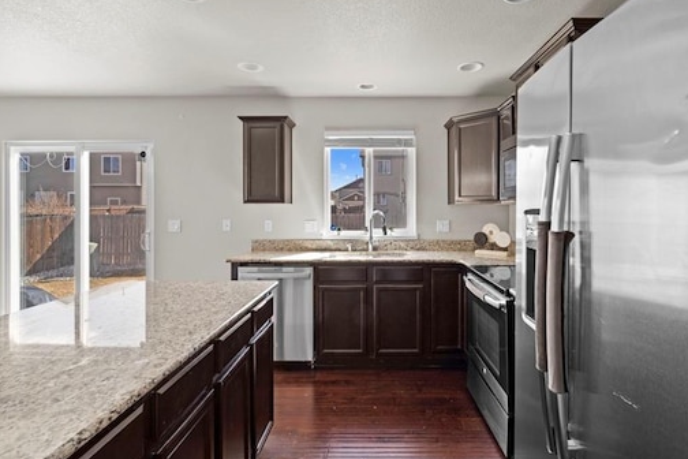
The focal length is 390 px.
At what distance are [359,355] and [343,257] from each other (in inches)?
32.6

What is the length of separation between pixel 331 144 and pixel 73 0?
7.48 feet

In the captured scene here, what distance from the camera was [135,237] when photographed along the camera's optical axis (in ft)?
13.6

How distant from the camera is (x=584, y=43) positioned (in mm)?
889

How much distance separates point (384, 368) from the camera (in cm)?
326

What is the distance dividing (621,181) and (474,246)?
3179mm

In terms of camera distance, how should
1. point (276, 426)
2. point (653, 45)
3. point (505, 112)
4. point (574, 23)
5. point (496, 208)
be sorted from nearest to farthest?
point (653, 45) → point (574, 23) → point (276, 426) → point (505, 112) → point (496, 208)

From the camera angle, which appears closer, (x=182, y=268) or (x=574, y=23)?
(x=574, y=23)

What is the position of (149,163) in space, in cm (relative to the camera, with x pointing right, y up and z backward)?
(-199, 69, -409)

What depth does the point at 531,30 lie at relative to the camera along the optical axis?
2373 millimetres

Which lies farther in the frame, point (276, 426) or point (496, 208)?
point (496, 208)

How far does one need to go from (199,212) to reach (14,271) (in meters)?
2.02

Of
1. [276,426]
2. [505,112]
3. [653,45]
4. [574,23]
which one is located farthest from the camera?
[505,112]

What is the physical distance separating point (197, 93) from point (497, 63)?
112 inches

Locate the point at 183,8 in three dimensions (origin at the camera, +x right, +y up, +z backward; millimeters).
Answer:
(-920, 1280, -2244)

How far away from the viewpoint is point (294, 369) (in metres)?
3.33

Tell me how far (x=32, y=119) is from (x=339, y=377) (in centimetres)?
405

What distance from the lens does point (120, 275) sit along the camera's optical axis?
166 inches

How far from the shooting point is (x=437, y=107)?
3.88 metres

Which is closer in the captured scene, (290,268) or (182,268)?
(290,268)

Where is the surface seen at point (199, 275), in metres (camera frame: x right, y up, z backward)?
(-1.47, -0.46, -4.11)

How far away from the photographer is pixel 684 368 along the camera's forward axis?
63 centimetres

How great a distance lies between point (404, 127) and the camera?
3.92 meters
